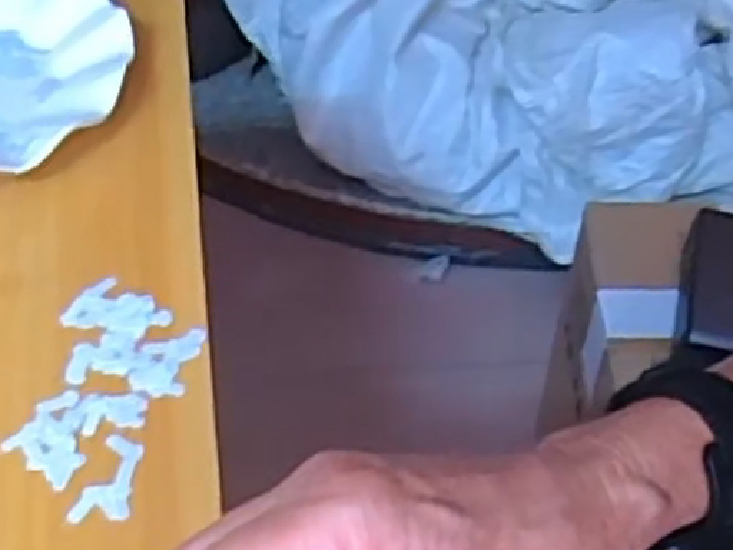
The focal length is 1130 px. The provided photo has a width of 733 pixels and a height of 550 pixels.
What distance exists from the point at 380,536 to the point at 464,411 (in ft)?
2.77

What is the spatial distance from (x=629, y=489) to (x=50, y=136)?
352 mm

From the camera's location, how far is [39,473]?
452mm

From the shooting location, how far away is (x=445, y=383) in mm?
1147

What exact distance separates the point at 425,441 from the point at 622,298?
0.36 meters

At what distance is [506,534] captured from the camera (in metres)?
0.30

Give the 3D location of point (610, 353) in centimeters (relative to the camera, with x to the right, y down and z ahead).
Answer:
(17.0, 5.4, 77.3)

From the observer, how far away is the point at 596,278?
860 millimetres

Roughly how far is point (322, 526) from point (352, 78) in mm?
818

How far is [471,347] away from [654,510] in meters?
0.84

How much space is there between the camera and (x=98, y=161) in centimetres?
57.6

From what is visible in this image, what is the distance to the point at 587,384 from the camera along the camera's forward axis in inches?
33.17

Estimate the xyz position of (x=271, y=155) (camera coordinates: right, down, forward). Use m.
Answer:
(-0.099, -0.127, 1.213)

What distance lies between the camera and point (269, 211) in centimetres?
127.4

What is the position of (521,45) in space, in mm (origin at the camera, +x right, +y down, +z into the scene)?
(146, -214, 1046)

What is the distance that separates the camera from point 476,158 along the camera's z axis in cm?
106.7

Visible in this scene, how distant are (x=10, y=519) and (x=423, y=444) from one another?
2.319 feet

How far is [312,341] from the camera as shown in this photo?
118.4cm
